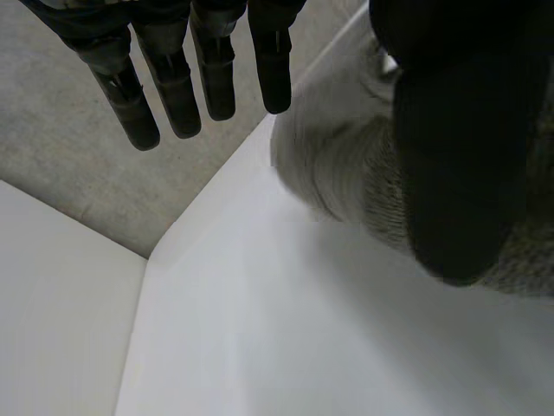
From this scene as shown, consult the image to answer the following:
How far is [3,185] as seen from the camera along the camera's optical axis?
1.773 feet

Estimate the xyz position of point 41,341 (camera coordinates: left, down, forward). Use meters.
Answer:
(0.291, 0.160, 0.415)

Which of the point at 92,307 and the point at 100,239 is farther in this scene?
the point at 100,239

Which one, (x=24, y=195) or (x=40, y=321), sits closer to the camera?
(x=40, y=321)

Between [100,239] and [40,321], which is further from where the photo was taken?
[100,239]

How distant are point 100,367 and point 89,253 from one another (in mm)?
197

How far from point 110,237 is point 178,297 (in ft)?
0.825

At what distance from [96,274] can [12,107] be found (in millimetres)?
284

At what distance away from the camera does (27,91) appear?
19.88 inches

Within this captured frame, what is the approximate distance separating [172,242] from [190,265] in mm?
119

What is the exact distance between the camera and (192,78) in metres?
0.545

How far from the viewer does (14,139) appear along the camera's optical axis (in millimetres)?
530

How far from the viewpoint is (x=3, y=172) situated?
0.548 metres

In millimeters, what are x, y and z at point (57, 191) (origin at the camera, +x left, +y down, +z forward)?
(378, -32, 579)

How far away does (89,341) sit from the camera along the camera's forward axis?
0.458 meters

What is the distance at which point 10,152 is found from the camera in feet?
1.764

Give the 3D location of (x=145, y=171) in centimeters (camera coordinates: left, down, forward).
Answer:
(23.1, -7.0, 59.5)

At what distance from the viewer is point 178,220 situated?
25.03 inches

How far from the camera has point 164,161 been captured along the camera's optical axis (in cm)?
59.4

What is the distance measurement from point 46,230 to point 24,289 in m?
0.118

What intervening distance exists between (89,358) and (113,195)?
0.906ft
